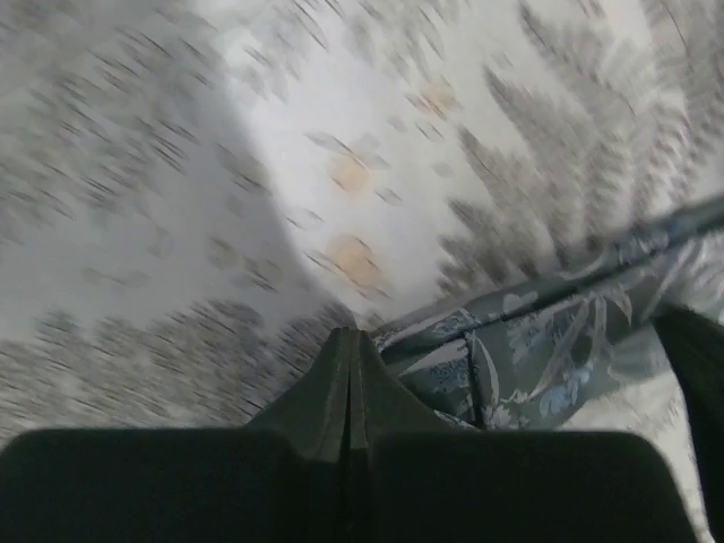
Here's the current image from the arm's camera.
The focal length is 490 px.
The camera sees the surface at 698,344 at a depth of 0.161 m.
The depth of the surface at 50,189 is 0.114 m.
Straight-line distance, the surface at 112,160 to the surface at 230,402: 0.077 m.
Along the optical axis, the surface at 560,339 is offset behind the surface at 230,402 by 0.026 m.
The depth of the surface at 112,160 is 0.117 m.
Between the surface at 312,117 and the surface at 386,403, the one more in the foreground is the surface at 386,403.
